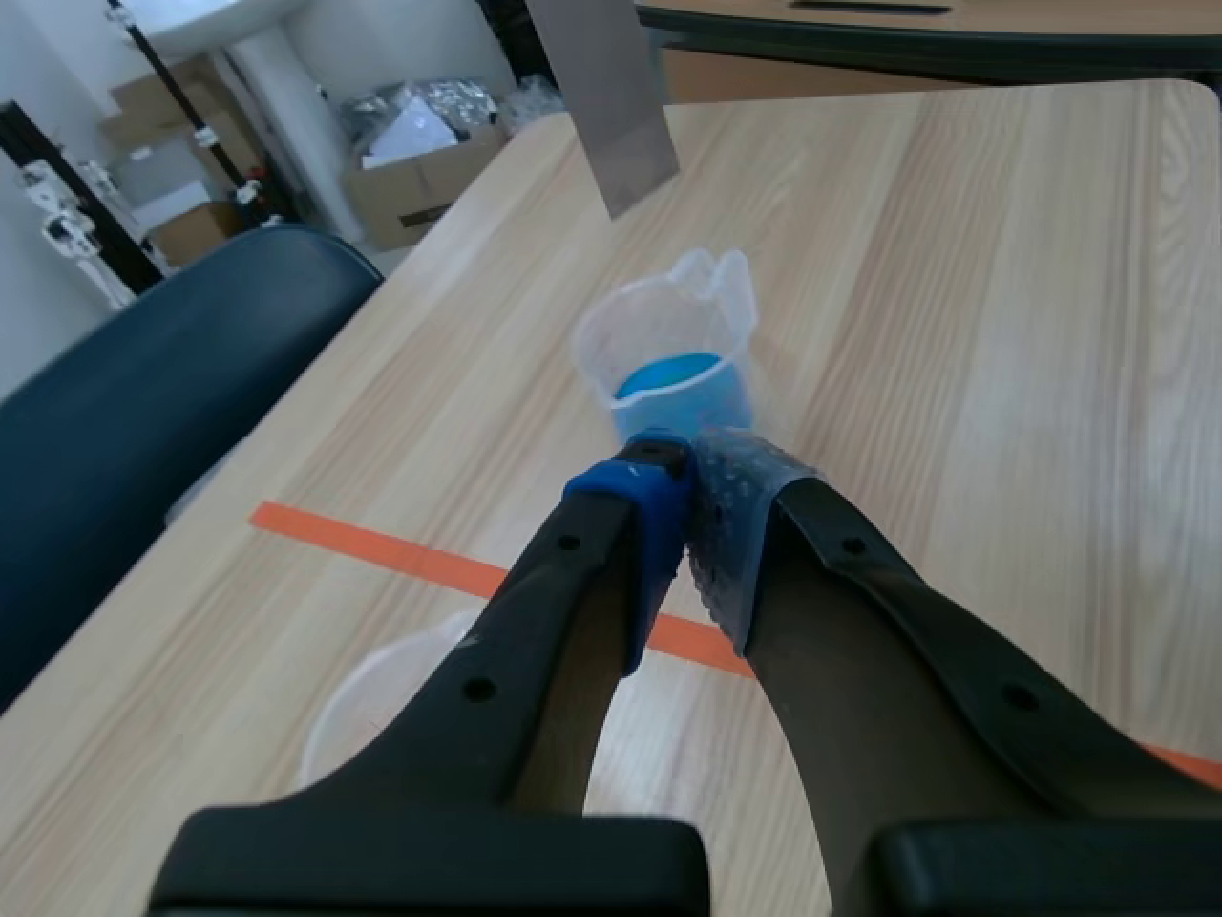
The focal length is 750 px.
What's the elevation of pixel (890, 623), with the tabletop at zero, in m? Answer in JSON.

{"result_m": 0.256}

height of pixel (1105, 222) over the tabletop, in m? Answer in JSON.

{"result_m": 0.000}

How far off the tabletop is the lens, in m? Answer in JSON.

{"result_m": 0.329}

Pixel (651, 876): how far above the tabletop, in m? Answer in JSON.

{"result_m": 0.281}

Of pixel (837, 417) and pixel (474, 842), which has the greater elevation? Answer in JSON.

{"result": "pixel (474, 842)"}

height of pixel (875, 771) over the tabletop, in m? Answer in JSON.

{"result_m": 0.243}

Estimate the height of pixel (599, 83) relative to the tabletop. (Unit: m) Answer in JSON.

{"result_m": 0.194}

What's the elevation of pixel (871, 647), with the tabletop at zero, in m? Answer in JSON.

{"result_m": 0.252}

